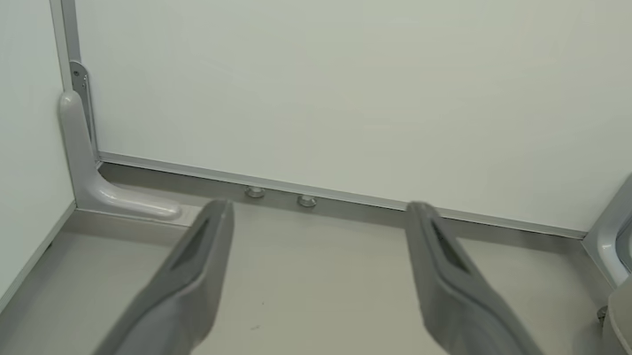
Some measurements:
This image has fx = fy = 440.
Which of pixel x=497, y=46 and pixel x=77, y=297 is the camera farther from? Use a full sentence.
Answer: Checking pixel x=497, y=46 against pixel x=77, y=297, the farther from the camera turns out to be pixel x=497, y=46.
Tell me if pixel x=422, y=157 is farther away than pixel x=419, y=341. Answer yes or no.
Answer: yes
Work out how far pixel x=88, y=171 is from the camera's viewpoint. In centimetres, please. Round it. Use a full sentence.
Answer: The z-distance from the camera to pixel x=88, y=171 is 59 centimeters.
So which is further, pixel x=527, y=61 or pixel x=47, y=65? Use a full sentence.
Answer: Seen from the camera, of pixel x=527, y=61 and pixel x=47, y=65 the further one is pixel x=527, y=61.
